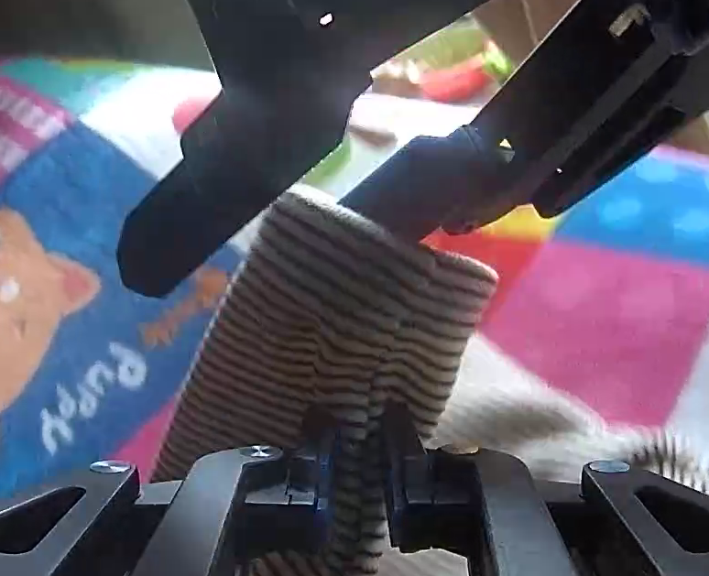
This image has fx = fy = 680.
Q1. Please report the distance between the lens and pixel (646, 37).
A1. 12.0 centimeters

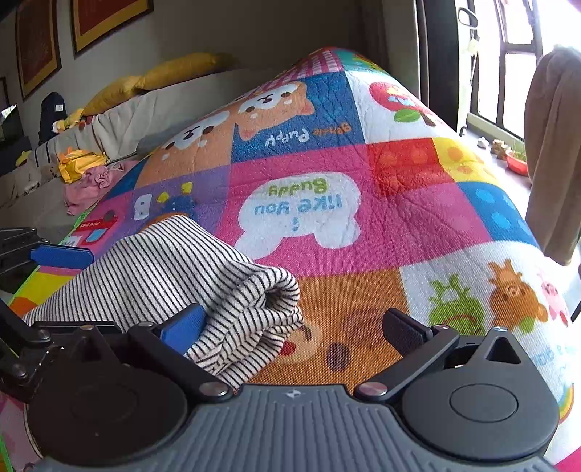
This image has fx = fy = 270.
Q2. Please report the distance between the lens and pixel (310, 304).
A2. 21.6 centimeters

